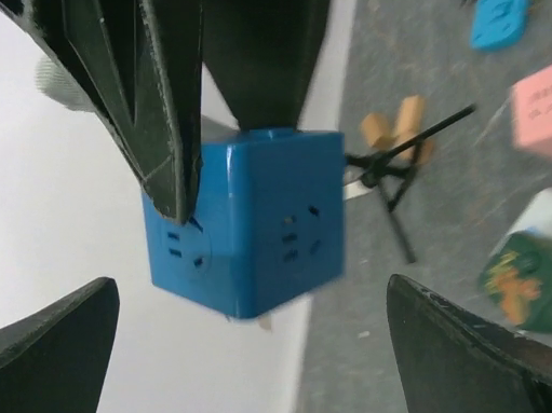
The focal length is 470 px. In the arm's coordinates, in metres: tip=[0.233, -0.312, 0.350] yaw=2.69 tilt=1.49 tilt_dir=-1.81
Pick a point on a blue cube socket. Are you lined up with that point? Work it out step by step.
Blue cube socket: pixel (254, 253)
Where the gripper would land if lowered straight down: (250, 287)
Gap right in the picture ≈ 0.005 m
Gap up in the picture ≈ 0.009 m
Picture right, in the arm's axes = (cos(yaw), sin(yaw)) = (cos(2.69), sin(2.69)) = (-0.900, 0.436)
Picture up, in the arm's axes = (-sin(yaw), cos(yaw)) = (-0.436, -0.900)
Move = gap right · picture right + gap up · picture up = 0.005 · (-0.900, 0.436) + 0.009 · (-0.436, -0.900) = (-0.008, -0.006) m
New position = tip + move = (0.233, -0.312) + (-0.008, -0.006) = (0.225, -0.318) m
Distance to move = √((-0.008)² + (-0.006)²) = 0.010 m
Lined up (within 0.02 m)? 0.010 < 0.02, so yes
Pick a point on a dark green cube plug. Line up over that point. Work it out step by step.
Dark green cube plug: pixel (543, 281)
Where the gripper would land if lowered straight down: (250, 287)
Gap right in the picture ≈ -0.069 m, after correcting for the viewing angle (in raw pixels, the point is right of the landing spot)
Gap up in the picture ≈ 0.058 m
Picture right, in the arm's axes = (cos(yaw), sin(yaw)) = (cos(2.69), sin(2.69)) = (-0.900, 0.436)
Picture up, in the arm's axes = (-sin(yaw), cos(yaw)) = (-0.436, -0.900)
Move = gap right · picture right + gap up · picture up = -0.069 · (-0.900, 0.436) + 0.058 · (-0.436, -0.900) = (0.037, -0.082) m
New position = tip + move = (0.233, -0.312) + (0.037, -0.082) = (0.270, -0.394) m
Distance to move = √(0.037² + (-0.082)²) = 0.090 m
Lined up before the move (within 0.02 m)? 0.090 ≥ 0.02, so no
